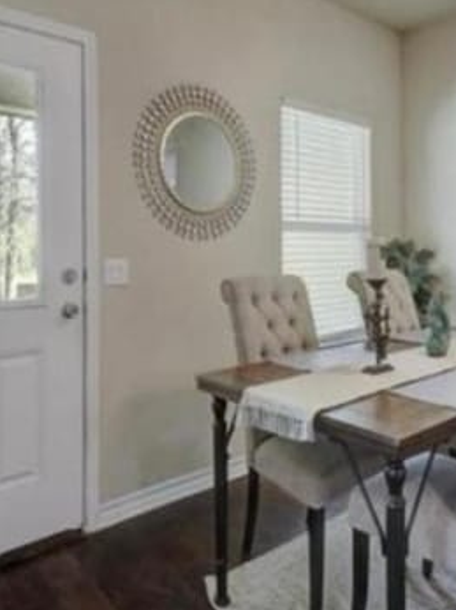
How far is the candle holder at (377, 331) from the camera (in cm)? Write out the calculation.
Endpoints: (377, 276), (377, 374)
Actual size ≈ 35.2 cm
Size in pixels = 374 - 276 = 98 px
Focal length ≈ 610 px
Distance = focal length * actual size / size in pixels = 610 * 35.2 / 98 = 219.1 cm
